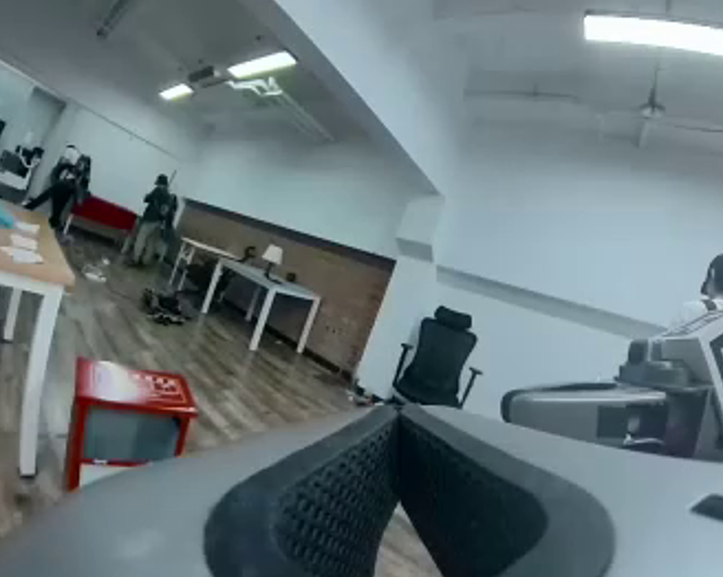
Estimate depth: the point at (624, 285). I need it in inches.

88.4

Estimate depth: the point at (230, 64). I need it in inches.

131.8

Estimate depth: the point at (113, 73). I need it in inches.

185.0

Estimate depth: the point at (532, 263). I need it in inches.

105.6

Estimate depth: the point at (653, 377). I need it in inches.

7.2

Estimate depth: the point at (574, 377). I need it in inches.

94.4

